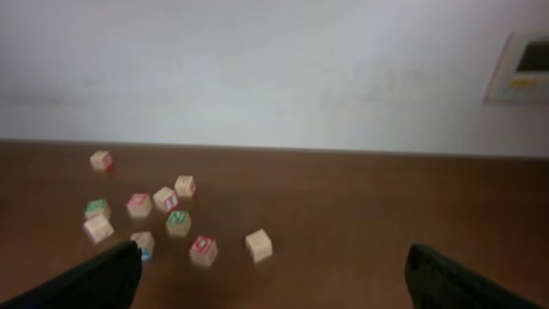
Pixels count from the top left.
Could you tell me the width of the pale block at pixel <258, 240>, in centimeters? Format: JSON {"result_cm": 3.4}
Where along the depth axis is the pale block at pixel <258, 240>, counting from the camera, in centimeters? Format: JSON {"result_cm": 42.5}
